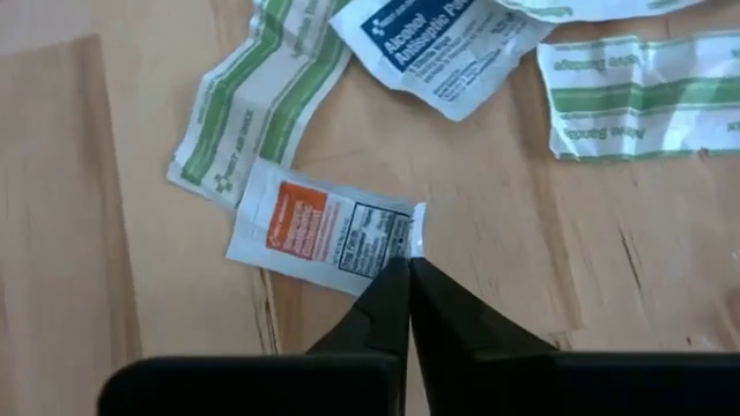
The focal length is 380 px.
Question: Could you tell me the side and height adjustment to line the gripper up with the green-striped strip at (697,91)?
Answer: right: 7 centimeters and up: 5 centimeters

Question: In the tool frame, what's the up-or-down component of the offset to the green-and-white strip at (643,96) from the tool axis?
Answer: up: 5 centimeters

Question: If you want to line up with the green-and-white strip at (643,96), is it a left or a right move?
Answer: right

